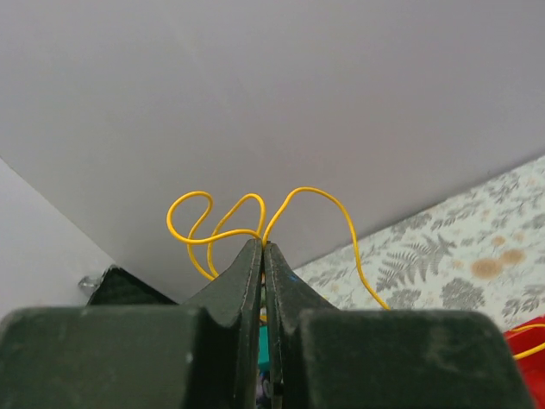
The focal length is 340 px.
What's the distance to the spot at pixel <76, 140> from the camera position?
0.553 metres.

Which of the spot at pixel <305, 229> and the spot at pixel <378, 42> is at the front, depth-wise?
The spot at pixel <378, 42>.

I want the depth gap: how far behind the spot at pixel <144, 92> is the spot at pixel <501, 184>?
0.105 metres.

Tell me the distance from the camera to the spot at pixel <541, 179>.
0.589 metres.

